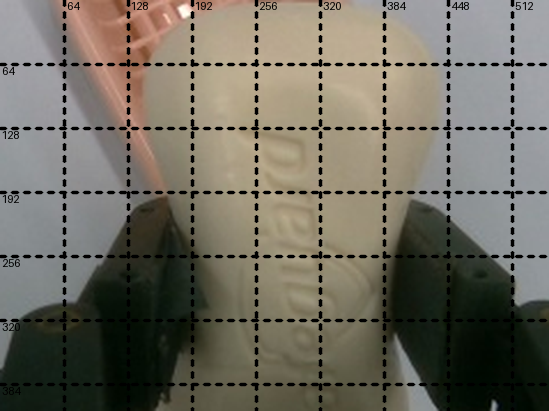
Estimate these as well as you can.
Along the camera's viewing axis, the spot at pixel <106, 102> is 15.1 cm out.
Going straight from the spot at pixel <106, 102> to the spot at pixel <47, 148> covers 4.0 cm.
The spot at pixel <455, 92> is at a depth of 21.5 cm.
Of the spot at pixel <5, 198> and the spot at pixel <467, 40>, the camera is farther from the spot at pixel <467, 40>.
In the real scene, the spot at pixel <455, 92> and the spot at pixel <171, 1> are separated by 12.2 cm, point to point.
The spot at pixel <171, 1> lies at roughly 17.3 cm from the camera.
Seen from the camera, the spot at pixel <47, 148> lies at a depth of 17.5 cm.
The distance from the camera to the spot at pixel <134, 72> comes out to 16.2 cm.
